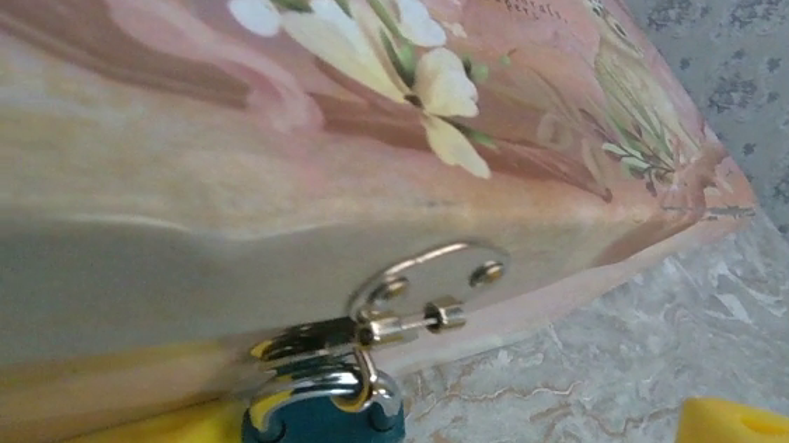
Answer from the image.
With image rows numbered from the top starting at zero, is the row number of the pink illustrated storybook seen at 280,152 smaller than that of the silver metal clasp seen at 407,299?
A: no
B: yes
B: yes
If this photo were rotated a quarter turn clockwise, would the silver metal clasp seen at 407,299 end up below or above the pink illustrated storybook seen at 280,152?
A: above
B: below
B: below
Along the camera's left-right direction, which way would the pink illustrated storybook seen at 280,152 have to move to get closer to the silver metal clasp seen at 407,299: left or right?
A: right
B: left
A: right
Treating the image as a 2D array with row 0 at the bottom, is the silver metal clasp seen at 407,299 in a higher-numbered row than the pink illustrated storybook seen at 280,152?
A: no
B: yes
A: no
